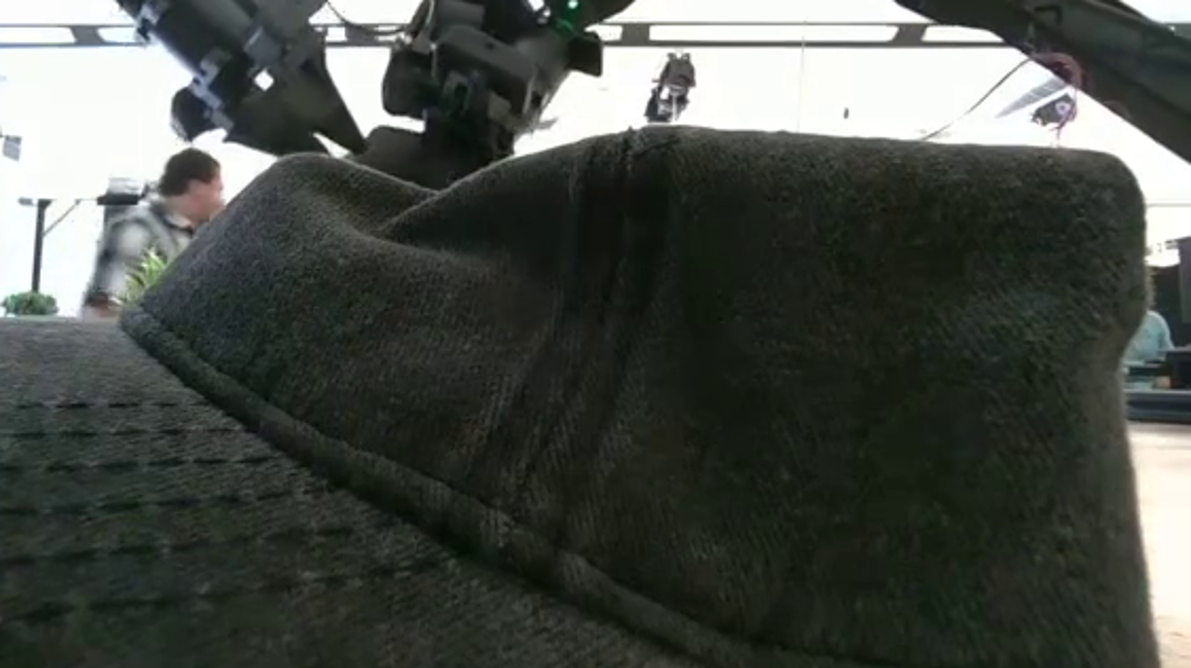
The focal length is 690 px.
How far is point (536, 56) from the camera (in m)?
0.509
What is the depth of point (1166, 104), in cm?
39.5
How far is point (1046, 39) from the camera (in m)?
0.425
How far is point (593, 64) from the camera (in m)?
0.541
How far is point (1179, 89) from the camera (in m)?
0.391
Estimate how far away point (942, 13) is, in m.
0.470
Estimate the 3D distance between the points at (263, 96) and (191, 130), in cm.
10.0
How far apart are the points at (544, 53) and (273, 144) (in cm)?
20.7
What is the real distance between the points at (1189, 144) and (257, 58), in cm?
54.4
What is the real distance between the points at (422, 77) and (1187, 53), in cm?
45.8
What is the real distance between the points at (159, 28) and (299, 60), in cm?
8.6
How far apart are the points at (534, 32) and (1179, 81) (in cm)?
39.1
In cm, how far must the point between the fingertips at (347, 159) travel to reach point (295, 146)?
3.9
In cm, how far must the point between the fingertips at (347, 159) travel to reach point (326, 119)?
4.8
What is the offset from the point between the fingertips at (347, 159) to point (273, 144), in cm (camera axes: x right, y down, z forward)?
-5.0, -0.9, -0.5
